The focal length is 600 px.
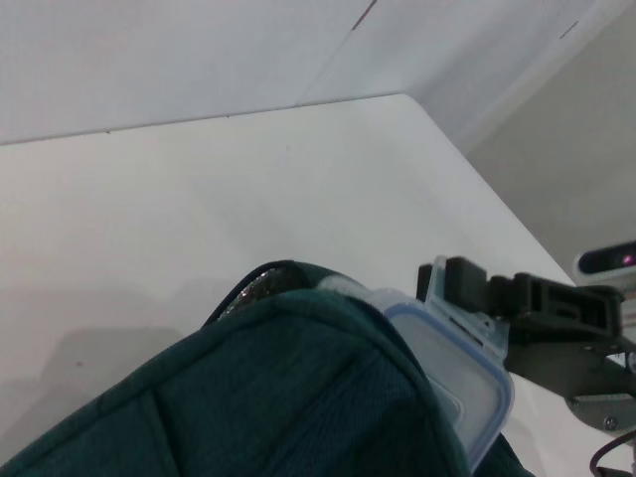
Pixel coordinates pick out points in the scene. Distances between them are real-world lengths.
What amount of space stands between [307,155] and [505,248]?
0.295 meters

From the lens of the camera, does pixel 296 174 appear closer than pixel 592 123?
Yes

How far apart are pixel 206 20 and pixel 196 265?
0.169 m

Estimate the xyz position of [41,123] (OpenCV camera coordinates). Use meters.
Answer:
(-0.178, -0.078, 0.403)

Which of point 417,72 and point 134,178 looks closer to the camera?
point 134,178

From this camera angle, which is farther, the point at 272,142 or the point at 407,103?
the point at 407,103

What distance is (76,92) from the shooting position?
1.300 ft

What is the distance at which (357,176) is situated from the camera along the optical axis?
638 millimetres

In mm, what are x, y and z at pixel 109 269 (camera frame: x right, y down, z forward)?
(-130, 18, 391)

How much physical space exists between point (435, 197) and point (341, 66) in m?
0.201

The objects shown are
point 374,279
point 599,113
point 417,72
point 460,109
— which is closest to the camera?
point 374,279

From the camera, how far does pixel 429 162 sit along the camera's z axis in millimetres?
756

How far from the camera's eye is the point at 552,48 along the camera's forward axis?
3.684 ft

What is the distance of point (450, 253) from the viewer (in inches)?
26.08

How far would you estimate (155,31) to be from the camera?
38.9 centimetres

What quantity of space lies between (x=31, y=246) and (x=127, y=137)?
135 mm

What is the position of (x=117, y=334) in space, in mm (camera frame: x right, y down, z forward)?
(-117, 56, 367)

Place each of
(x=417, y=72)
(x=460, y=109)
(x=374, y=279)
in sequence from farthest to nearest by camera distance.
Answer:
(x=460, y=109)
(x=417, y=72)
(x=374, y=279)

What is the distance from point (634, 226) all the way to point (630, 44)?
0.419 m

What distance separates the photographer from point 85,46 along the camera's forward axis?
0.363 m

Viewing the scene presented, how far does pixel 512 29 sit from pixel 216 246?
616mm

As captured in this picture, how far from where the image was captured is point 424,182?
72.1cm

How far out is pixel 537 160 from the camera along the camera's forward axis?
1486 mm
